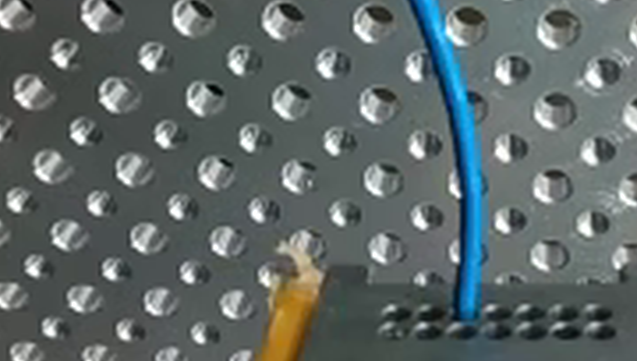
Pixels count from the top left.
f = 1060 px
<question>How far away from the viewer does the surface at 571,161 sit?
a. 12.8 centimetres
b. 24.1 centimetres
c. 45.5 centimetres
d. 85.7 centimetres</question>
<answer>b. 24.1 centimetres</answer>
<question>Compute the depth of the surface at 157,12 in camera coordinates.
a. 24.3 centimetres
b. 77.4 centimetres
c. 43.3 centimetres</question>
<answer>a. 24.3 centimetres</answer>
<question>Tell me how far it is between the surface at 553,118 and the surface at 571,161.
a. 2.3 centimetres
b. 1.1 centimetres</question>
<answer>b. 1.1 centimetres</answer>
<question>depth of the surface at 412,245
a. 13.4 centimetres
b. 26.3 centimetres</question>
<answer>b. 26.3 centimetres</answer>
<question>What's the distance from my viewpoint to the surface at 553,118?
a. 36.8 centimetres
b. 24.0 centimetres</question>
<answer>b. 24.0 centimetres</answer>
